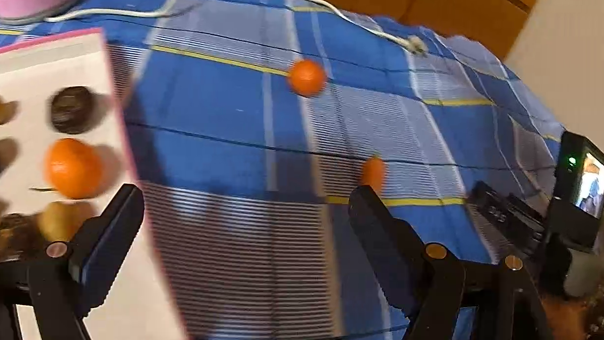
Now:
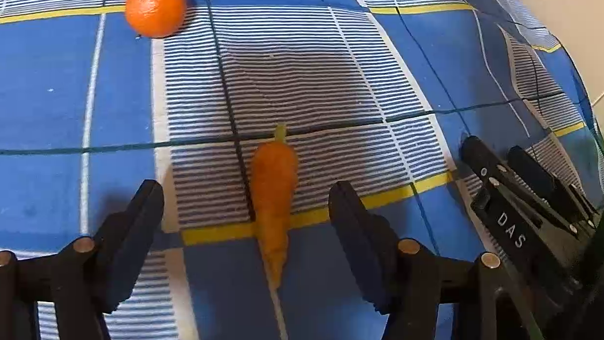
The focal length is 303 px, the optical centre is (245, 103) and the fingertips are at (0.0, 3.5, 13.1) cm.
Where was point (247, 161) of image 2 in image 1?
[358, 169]
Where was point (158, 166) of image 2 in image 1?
[311, 163]
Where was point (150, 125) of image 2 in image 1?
[306, 142]
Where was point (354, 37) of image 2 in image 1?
[412, 116]
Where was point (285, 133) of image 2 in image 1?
[379, 159]
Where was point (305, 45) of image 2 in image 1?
[385, 115]
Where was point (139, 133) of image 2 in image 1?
[300, 145]
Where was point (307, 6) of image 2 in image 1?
[386, 93]
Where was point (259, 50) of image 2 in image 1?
[360, 114]
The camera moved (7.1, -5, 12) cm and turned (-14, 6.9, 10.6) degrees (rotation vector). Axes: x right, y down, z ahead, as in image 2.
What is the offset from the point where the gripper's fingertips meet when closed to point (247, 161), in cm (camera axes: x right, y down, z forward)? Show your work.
Match in image 1: (358, 169)
Lens distortion: small
Without the rotation = (358, 169) rotated by (14, -6.9, -10.6) degrees = (320, 76)
Parallax in y = 76 − 161 = -85 px
Pixels from centre = 76 − 103 = -27 px
Depth = (focal length × move down − pixels from centre × move ahead) ÷ parallax = (303 × (-5) − (-27) × 12) ÷ (-85) = (-1515 − (-324)) ÷ (-85) = -1191 ÷ (-85) = 14.0 cm
Right of the camera = (x − centre x) × depth ÷ focal length = (247 − 245) × 14.0 ÷ 303 = 0.1 cm
Down from the camera = (y − centre y) × depth ÷ focal length = (161 − 103) × 14.0 ÷ 303 = 2.7 cm
Offset = (right, down, depth) − fingertips = (0.1, 2.7, 14.0) − (0.0, 3.5, 13.1) = (0.1, -0.8, 0.9) cm
Between the fingers? maybe
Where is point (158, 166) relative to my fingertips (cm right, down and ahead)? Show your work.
Match in image 1: (311, 163)
Lens distortion: too large to triangulate
Estimated depth ≈ 13.8 cm
Right of the camera ≈ -4.1 cm
Down from the camera ≈ 3.0 cm
Offset = (right, down, depth) − fingertips = (-4.1, 3.0, 13.8) − (0.0, 3.5, 13.1) = (-4.1, -0.5, 0.7) cm
Between the fingers? maybe
